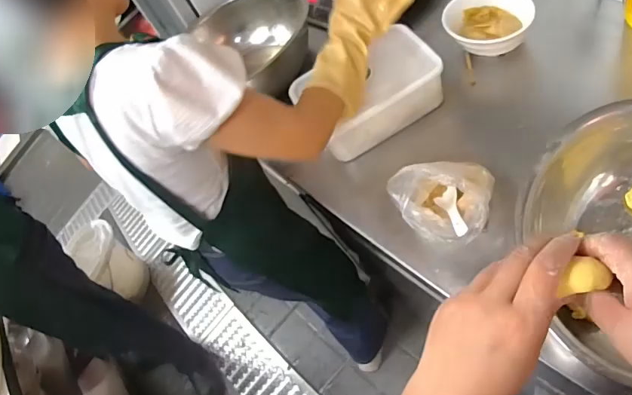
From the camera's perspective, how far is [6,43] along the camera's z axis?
0.52 m

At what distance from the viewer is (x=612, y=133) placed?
0.54 m

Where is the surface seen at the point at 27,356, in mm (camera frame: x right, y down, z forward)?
(-1132, 600, 1456)

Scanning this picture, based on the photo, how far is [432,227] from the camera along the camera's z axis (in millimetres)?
658

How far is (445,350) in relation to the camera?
266 millimetres

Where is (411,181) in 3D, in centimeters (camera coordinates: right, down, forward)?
(13.8, -2.4, 66.6)

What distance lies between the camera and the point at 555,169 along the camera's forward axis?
21.53 inches

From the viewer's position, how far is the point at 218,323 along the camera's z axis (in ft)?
5.73

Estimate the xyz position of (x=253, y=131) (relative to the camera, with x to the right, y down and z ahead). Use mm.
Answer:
(-83, -85, 598)

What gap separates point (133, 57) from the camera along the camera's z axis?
0.51 meters

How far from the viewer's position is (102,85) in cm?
52.9

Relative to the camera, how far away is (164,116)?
532 mm
